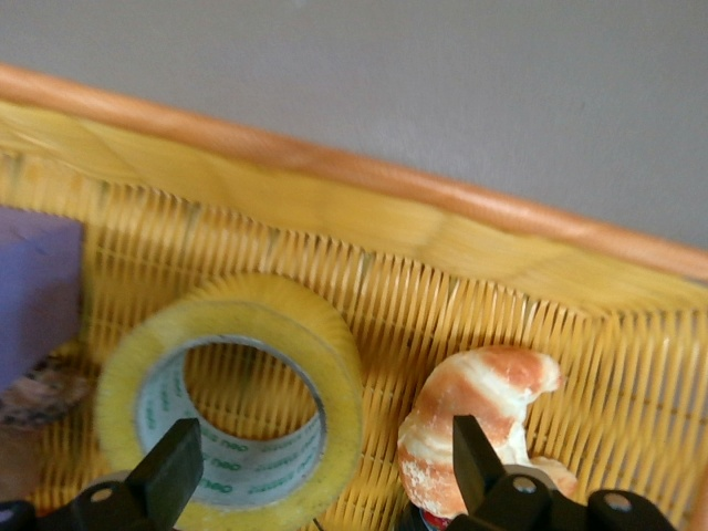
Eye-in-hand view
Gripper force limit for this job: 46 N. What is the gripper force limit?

46 N

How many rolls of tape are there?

One roll

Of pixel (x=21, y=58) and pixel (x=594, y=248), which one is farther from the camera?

Pixel (x=21, y=58).

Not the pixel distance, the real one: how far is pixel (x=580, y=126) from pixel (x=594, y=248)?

About 9 centimeters.

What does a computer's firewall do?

It filters network traffic to block unwanted connections.

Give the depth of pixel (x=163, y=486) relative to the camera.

About 12 centimeters.

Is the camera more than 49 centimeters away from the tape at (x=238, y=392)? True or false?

False.

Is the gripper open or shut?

The gripper is open.

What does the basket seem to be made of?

It seems to be made of woven wicker or bamboo.

